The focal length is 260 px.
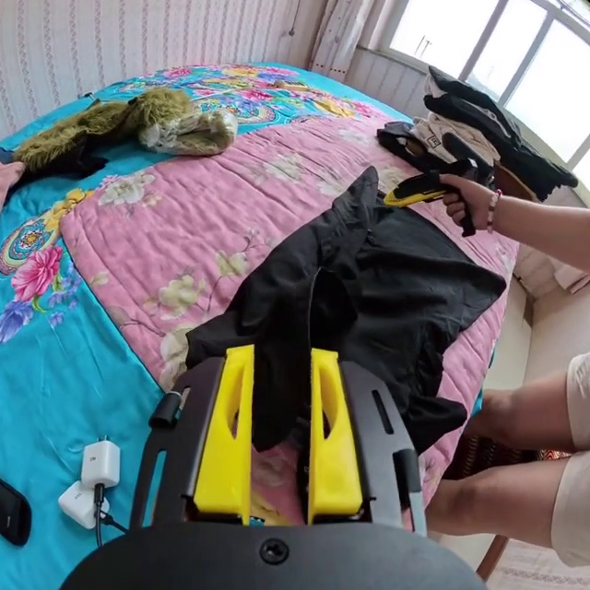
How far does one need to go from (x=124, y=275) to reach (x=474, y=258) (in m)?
0.741

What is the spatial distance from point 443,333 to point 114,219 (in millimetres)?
574

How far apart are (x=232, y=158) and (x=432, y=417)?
0.618 metres

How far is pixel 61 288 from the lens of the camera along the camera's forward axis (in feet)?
0.981

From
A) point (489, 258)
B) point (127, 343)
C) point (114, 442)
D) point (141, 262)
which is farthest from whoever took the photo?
point (489, 258)

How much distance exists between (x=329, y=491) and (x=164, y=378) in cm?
27.2

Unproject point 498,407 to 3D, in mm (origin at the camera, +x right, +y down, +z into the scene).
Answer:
(465, 224, 440)

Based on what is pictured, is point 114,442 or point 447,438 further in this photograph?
point 447,438

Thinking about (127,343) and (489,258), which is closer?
(127,343)

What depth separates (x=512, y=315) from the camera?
140.3 cm

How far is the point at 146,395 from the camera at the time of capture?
0.253 metres

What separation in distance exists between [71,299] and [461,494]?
0.762m

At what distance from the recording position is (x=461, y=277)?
18.90 inches

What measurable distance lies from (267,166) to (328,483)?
0.600 m

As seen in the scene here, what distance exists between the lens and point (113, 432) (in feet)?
0.730

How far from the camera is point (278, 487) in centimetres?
21.4

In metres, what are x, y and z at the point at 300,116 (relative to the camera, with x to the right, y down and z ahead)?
(0.027, -0.632, 0.813)

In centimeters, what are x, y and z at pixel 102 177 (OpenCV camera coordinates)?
(-41.2, -28.2, 45.4)

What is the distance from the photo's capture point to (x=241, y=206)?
450 mm

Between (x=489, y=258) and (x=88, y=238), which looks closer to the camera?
(x=88, y=238)

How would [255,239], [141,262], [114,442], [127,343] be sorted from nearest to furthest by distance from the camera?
1. [114,442]
2. [127,343]
3. [141,262]
4. [255,239]

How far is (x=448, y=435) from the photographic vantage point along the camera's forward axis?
0.307 metres

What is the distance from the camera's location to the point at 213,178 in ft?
1.605
